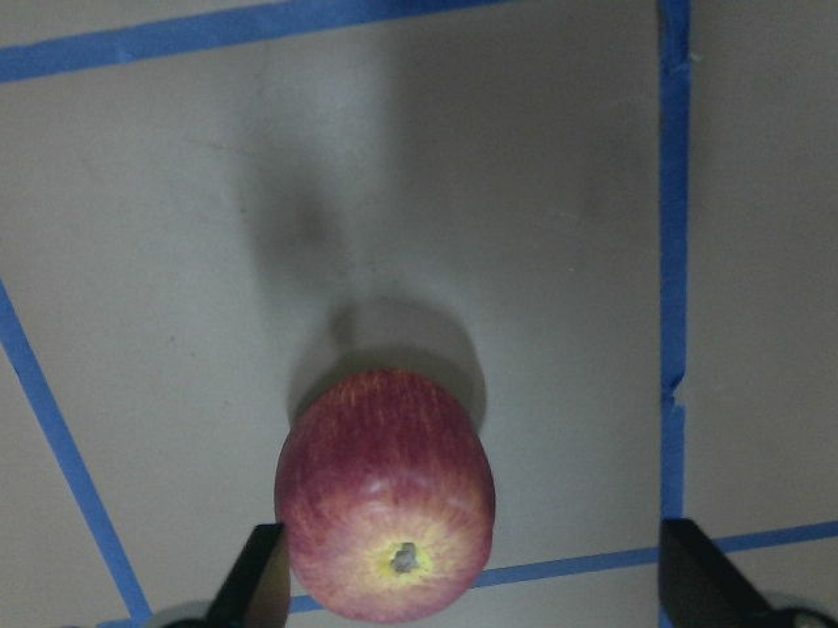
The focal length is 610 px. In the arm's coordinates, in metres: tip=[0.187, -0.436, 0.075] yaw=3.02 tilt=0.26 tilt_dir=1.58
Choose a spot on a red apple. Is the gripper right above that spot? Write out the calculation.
Red apple: pixel (385, 496)
Where the gripper would land: (459, 469)
Gap right in the image ≈ -0.023 m
Gap up in the image ≈ -0.003 m
Image right, in the arm's axes = (cos(yaw), sin(yaw)) = (cos(3.02), sin(3.02)) = (-0.993, 0.121)
Image up, in the arm's axes = (-sin(yaw), cos(yaw)) = (-0.121, -0.993)
Move = gap right × image right + gap up × image up = -0.023 × (-0.993, 0.121) + (-0.003) × (-0.121, -0.993) = (0.023, 0.000) m
New position = tip + move = (0.187, -0.436) + (0.023, 0.000) = (0.210, -0.436) m
Length of the move = √(0.023² + 0.000²) = 0.023 m
Lined up (within 0.02 m)? 0.023 ≥ 0.02, so no
